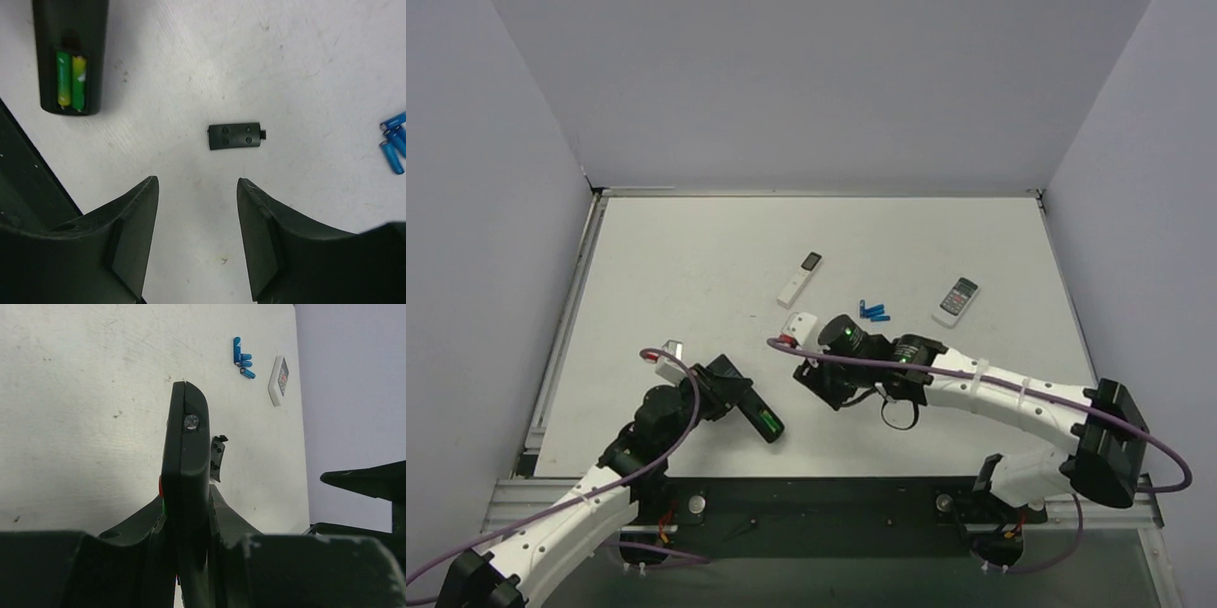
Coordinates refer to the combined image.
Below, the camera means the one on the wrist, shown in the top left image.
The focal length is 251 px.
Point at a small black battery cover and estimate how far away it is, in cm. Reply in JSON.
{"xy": [235, 135], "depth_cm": 26.6}
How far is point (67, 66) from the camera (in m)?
0.188
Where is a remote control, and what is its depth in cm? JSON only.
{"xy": [69, 32], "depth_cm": 17.8}
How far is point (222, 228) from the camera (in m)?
0.288
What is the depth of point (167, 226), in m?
0.282
